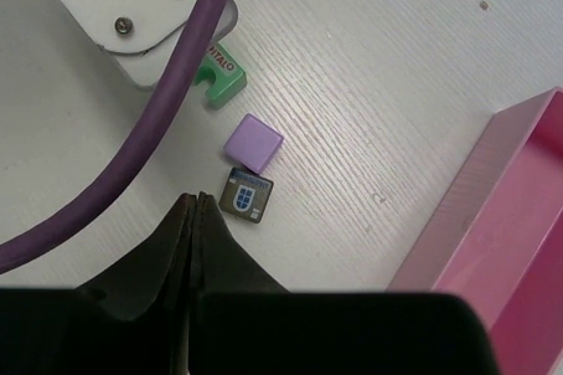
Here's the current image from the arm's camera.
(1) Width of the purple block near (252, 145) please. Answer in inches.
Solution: about 1.2 inches
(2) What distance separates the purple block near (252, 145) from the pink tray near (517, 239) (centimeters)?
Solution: about 18.9 centimeters
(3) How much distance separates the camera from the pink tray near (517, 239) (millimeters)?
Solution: about 323 millimeters
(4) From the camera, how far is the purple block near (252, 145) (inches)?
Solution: about 12.5 inches
